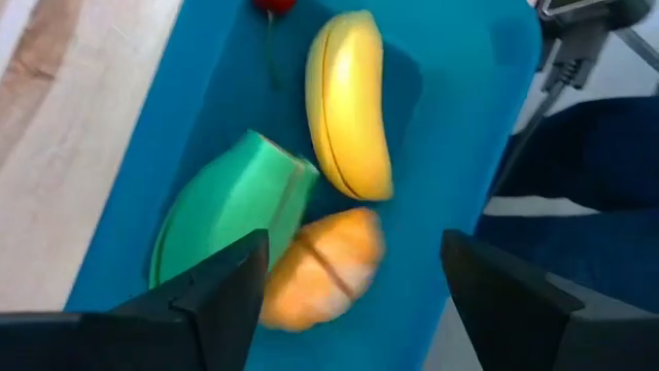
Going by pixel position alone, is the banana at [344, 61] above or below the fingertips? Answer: above
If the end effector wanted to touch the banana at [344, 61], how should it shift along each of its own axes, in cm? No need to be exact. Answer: left: 0 centimetres; up: 6 centimetres; forward: 6 centimetres
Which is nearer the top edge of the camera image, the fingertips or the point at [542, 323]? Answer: the fingertips
